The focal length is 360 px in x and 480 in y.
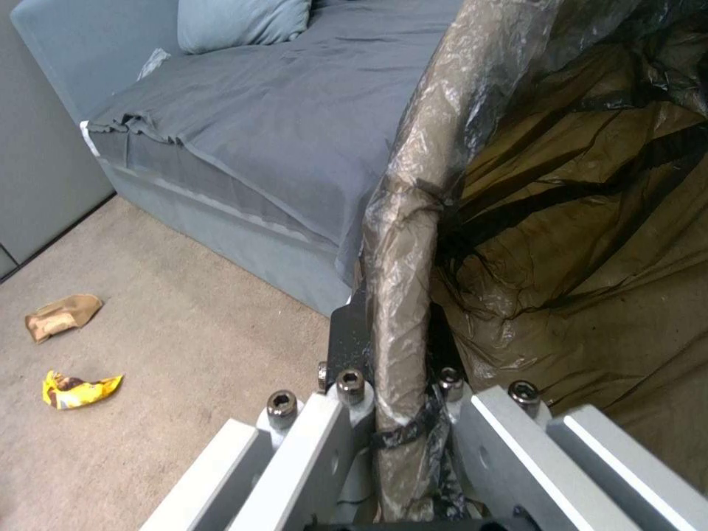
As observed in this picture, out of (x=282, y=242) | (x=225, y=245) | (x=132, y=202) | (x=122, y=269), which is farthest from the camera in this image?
(x=132, y=202)

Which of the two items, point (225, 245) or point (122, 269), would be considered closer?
point (225, 245)

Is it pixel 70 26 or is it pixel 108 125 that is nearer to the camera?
pixel 108 125

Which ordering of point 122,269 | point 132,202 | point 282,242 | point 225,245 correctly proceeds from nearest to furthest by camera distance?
point 282,242 < point 225,245 < point 122,269 < point 132,202

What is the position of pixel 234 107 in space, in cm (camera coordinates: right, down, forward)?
(-22.0, -23.5, 68.3)

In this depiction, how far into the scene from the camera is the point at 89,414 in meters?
0.724

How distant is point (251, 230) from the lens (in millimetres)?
688

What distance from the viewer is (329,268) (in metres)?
0.566

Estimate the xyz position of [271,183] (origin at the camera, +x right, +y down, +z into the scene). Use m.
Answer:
(-0.116, -0.097, 0.528)

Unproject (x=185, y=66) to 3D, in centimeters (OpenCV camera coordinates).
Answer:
(-47.7, -44.8, 103.9)

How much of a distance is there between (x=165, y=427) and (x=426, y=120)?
68.7 cm

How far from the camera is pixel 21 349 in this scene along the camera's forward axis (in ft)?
3.055

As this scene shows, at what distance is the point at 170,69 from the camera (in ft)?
3.601

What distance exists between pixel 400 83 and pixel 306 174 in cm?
19.5

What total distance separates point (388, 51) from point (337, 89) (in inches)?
4.91

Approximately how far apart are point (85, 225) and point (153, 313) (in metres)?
0.685

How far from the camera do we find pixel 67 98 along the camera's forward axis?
3.764 ft

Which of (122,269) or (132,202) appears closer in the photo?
(122,269)

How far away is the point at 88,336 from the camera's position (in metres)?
0.882

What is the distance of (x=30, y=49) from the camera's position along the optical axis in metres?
1.096

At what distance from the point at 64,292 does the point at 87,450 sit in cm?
55.4

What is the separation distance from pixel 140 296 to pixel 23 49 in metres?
0.803

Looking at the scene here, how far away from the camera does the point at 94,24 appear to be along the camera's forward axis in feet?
3.737
